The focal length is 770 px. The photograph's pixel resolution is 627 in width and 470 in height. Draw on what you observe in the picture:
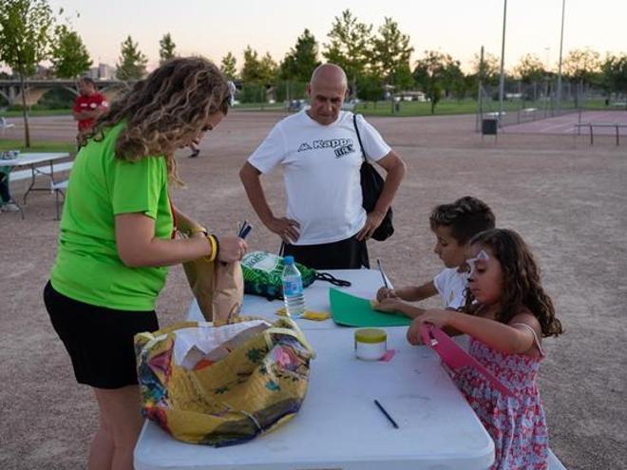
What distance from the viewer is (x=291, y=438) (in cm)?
187

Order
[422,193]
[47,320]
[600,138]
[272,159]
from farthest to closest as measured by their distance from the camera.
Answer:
[600,138] → [422,193] → [47,320] → [272,159]

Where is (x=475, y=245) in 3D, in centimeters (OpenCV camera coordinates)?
(54, 3, 257)

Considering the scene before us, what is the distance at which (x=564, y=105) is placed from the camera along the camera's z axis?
54.1 meters

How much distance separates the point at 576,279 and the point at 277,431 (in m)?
5.60

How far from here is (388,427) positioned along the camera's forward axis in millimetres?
1935

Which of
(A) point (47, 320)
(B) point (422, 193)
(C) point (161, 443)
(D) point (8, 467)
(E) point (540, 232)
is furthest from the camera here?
(B) point (422, 193)

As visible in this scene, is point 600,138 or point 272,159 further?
point 600,138

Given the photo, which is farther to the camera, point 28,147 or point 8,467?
point 28,147

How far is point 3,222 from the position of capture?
1028cm

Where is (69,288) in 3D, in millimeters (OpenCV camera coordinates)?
(-748, 163, 2357)

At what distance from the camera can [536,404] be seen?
2.47m

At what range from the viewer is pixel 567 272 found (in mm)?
7187

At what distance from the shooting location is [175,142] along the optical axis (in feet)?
7.26

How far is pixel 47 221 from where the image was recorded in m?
10.3

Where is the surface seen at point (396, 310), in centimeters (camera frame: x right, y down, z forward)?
(32, 29, 300)

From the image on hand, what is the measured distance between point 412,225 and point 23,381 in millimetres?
5816

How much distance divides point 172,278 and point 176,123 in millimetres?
5163

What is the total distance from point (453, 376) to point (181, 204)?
30.1 ft

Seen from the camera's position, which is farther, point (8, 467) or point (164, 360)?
point (8, 467)

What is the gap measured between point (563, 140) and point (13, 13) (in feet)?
53.9

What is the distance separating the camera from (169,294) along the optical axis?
6.65 metres

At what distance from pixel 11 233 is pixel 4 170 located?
6.67 ft
